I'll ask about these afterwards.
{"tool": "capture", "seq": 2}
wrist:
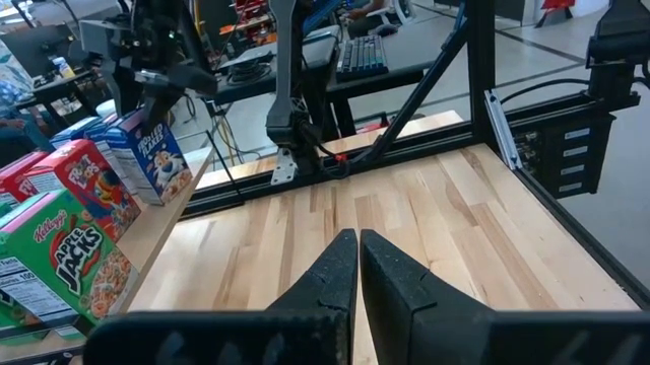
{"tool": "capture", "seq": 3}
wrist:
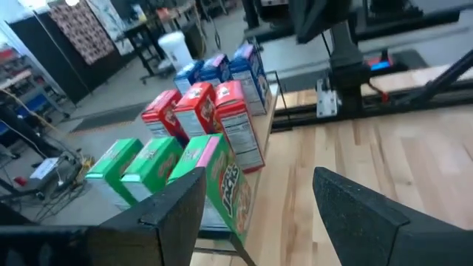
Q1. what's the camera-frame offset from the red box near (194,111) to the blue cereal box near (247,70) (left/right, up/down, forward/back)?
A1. right 8.1 cm, then up 8.2 cm, then forward 8.2 cm

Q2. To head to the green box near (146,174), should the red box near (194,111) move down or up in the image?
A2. down

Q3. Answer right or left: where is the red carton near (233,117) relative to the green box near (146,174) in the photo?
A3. right

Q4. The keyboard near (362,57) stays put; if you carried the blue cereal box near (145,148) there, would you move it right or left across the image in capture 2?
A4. right

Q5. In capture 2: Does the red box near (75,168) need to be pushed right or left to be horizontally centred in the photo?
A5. right

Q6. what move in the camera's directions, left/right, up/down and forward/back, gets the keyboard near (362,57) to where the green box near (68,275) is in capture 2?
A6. left 33.5 cm, then down 50.4 cm, then back 81.2 cm

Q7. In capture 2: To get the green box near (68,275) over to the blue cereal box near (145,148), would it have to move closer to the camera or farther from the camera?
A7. farther

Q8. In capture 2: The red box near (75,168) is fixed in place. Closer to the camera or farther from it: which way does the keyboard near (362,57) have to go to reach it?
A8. closer

